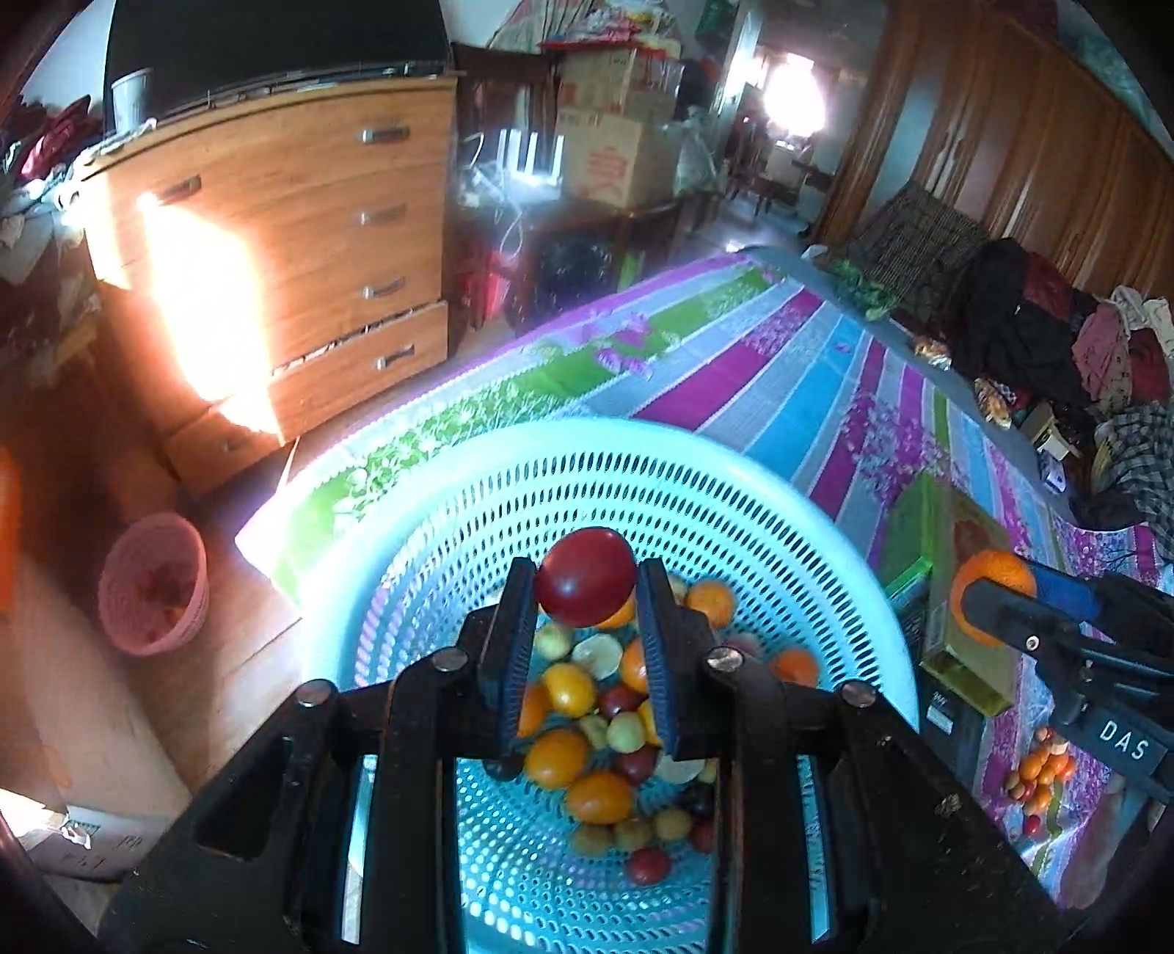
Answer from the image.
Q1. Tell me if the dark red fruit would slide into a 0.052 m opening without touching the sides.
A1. Yes.

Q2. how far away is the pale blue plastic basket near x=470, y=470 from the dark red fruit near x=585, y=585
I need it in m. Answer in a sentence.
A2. I'd say 0.154 m.

